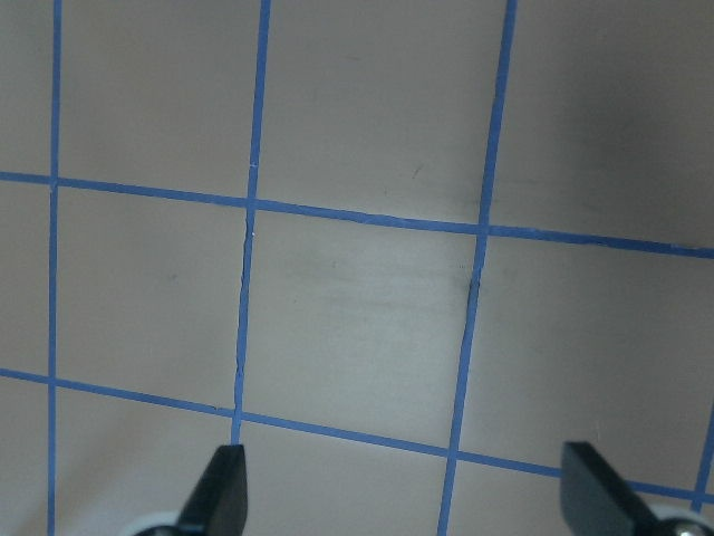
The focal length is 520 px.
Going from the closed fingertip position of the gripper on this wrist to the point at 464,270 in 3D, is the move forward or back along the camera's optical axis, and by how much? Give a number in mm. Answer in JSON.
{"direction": "forward", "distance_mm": 358}

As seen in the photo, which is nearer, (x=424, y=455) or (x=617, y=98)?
(x=617, y=98)

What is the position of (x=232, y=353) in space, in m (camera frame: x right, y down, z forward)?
(-0.144, 0.096, 0.575)

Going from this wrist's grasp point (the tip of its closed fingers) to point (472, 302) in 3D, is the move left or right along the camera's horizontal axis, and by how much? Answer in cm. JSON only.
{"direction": "right", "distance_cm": 10.0}

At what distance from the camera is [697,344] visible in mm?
488

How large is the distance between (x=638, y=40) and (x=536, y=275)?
230 millimetres

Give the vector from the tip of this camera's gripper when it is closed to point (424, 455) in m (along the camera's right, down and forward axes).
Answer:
(0.055, 0.142, 0.390)

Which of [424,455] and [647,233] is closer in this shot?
[647,233]

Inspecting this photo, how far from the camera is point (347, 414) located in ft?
1.839

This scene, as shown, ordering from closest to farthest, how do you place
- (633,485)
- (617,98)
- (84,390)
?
(617,98)
(633,485)
(84,390)

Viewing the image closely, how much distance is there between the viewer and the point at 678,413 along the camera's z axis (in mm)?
500

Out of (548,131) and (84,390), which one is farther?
(84,390)

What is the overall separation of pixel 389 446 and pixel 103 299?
36.5 cm

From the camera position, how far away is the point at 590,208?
0.490 metres

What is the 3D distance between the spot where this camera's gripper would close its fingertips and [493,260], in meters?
0.377

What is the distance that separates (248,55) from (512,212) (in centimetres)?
31.1

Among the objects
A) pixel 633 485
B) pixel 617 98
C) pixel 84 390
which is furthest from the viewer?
pixel 84 390

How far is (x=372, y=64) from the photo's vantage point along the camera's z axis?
508 millimetres

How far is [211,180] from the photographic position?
1.814 ft

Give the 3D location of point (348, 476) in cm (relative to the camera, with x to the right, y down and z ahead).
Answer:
(-1.5, 23.1, 56.9)

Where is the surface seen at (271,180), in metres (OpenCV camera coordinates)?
(-0.095, -0.091, 0.541)

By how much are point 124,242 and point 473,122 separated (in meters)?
0.400

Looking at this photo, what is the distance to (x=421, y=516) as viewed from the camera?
0.561 meters

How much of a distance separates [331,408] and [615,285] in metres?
0.315

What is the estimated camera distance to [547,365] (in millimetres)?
516

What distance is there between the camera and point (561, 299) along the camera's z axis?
19.90 inches

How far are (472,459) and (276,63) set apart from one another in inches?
18.01
